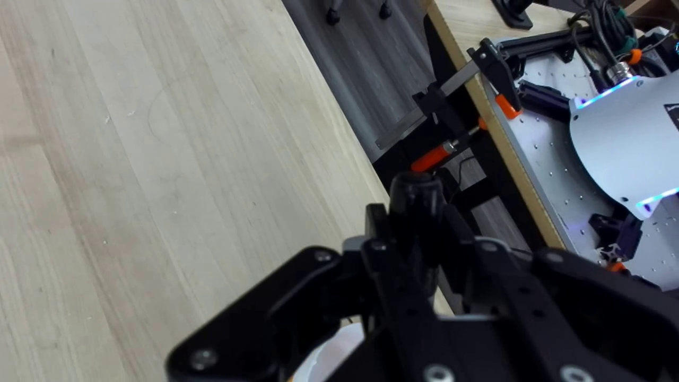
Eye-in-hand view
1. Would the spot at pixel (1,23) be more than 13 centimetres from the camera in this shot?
yes
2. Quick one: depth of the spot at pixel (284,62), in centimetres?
36.8 centimetres
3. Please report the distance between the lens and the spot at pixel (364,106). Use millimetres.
1681 millimetres
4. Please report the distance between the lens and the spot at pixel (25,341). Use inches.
7.9 inches
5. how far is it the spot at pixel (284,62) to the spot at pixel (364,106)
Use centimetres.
134.4 centimetres
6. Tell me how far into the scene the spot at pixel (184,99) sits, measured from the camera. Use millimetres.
302 millimetres
